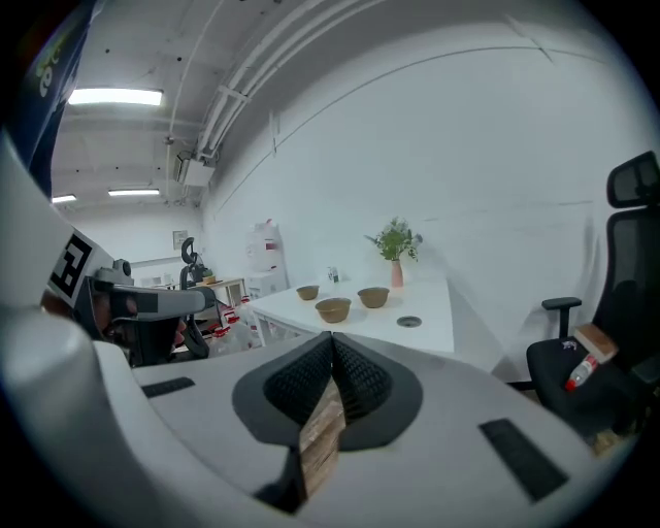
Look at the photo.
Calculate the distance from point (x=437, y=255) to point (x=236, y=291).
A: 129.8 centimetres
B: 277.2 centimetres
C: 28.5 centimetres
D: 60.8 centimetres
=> B
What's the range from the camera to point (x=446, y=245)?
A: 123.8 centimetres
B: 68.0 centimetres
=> B
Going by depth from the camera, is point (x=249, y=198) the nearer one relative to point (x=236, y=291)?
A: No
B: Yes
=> B
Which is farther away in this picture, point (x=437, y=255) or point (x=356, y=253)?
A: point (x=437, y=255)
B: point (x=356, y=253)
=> B
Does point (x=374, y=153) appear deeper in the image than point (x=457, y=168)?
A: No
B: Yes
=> B
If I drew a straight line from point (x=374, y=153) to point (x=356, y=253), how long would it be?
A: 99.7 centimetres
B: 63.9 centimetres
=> B
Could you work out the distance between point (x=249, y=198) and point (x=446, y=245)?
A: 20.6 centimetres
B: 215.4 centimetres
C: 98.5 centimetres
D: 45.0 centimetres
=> B
